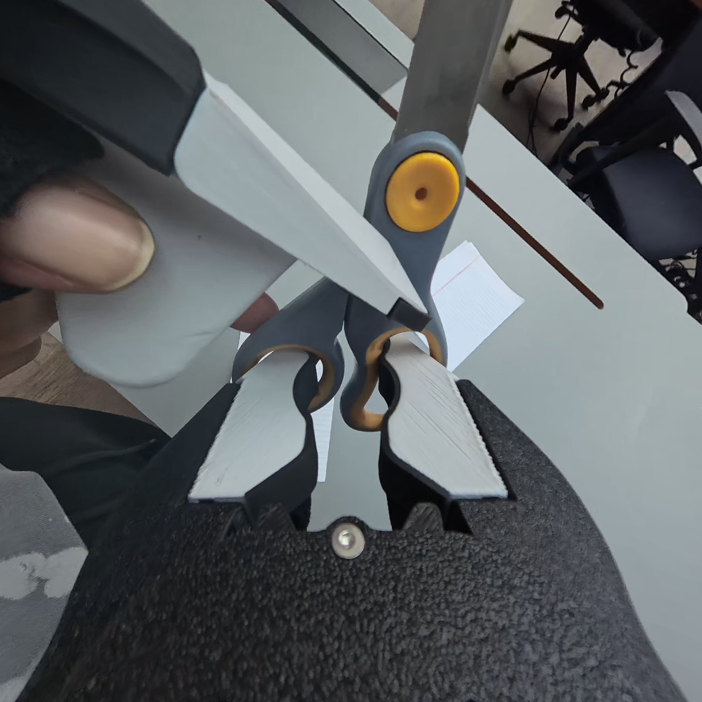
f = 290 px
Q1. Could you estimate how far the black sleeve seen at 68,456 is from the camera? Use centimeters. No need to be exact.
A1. Around 31cm.

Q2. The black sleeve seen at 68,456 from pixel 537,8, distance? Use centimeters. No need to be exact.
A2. About 344cm, straight-line.

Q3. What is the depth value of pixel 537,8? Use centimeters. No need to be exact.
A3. Somewhere near 205cm.

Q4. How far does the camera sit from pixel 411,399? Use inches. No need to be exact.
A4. The camera is 3in from pixel 411,399.

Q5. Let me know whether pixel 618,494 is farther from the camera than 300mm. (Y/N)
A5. Y

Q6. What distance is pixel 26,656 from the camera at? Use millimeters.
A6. 161mm or so.

